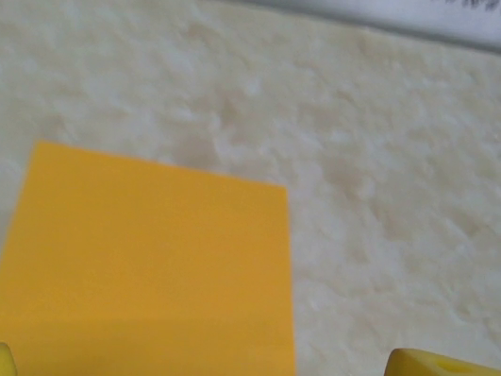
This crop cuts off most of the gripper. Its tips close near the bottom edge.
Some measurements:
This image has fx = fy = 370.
Fingertips to the sheet at (x=146, y=302), what's the distance? Give it in centimeters. Leave out the unit.
=> 14.9
